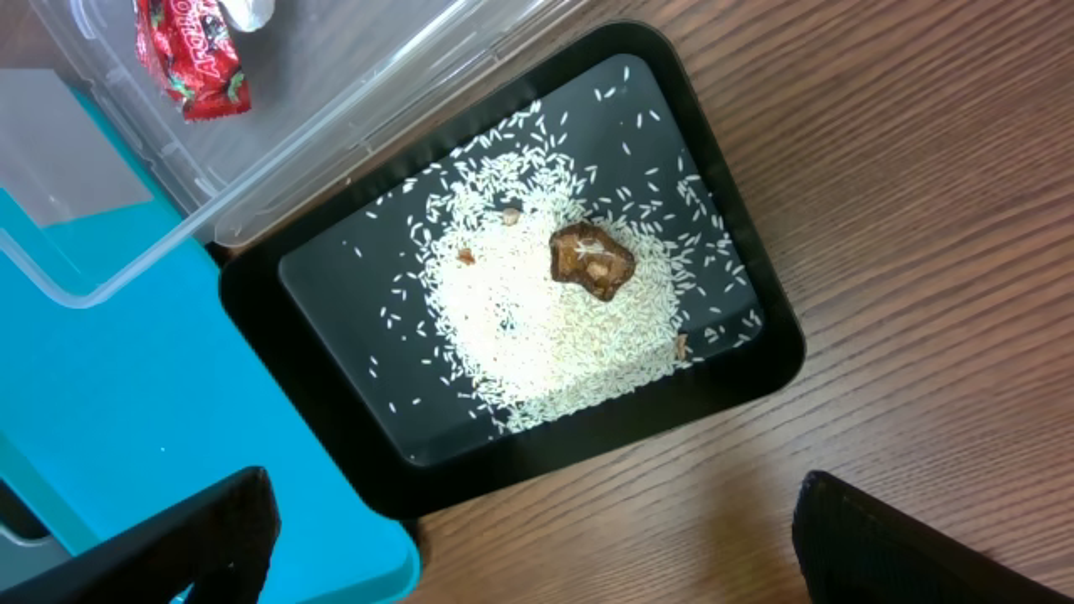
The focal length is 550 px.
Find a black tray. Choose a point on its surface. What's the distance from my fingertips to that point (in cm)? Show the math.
Where the fingertips would meet: at (531, 500), depth ≈ 9.5 cm
Black tray: at (408, 485), depth ≈ 35.9 cm
Forward = object depth − fingertip depth = 35.9 − 9.5 = 26.4 cm
Right of the fingertips ≈ -8.1 cm
Down from the fingertips ≈ 8.8 cm
Total distance = √(forward² + right² + down²) = √(26.4² + (-8.1)² + 8.8²) = 29.0 cm
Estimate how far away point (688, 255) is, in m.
0.286
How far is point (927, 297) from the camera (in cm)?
27.4
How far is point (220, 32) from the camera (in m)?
0.247
